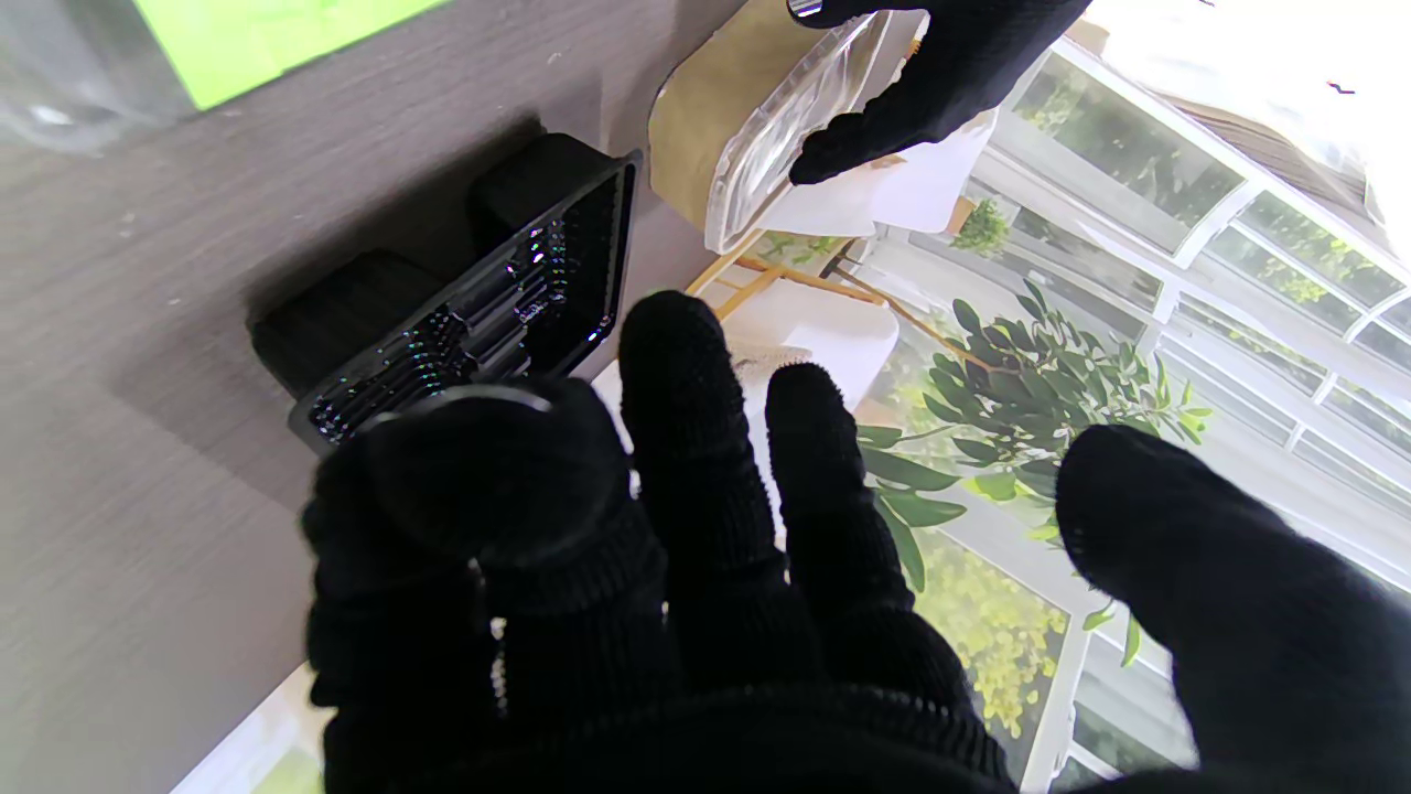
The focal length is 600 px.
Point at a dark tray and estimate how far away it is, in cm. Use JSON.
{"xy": [389, 334], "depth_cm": 18.6}
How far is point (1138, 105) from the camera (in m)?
0.72
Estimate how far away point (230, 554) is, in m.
0.24
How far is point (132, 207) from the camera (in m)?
0.13
